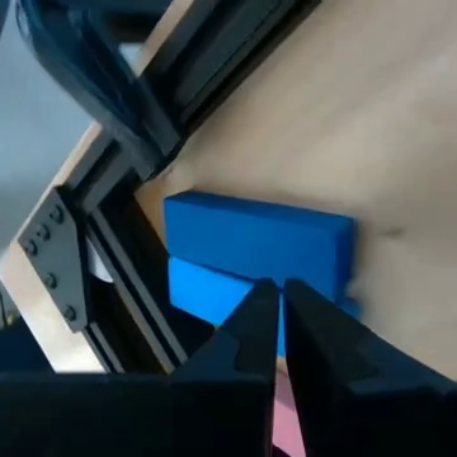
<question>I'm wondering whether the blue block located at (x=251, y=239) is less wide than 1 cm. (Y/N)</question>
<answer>N</answer>
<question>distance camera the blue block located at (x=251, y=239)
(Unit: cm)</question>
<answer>Somewhere near 13.9 cm.</answer>
